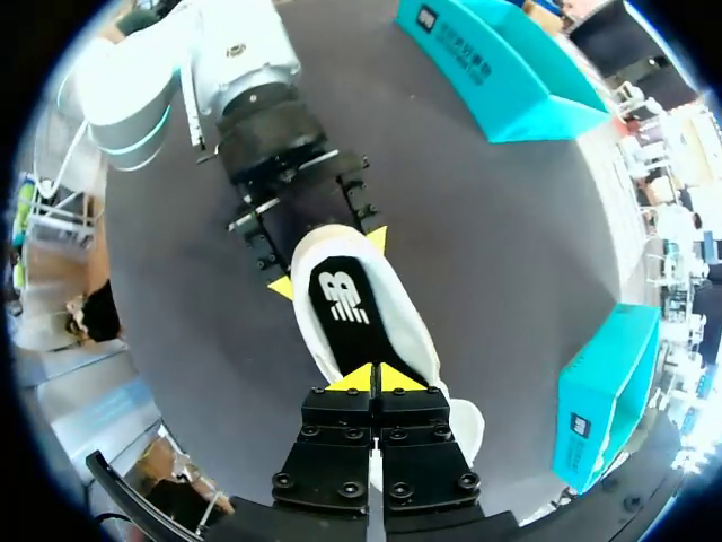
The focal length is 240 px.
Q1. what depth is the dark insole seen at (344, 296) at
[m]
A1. 0.215

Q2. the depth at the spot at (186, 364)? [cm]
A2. 22.3

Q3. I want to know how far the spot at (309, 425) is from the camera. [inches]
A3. 2.8

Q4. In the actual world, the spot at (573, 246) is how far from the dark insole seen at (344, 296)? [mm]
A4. 407

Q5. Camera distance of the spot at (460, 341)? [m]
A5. 0.279

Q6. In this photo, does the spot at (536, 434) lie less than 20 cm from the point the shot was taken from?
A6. no

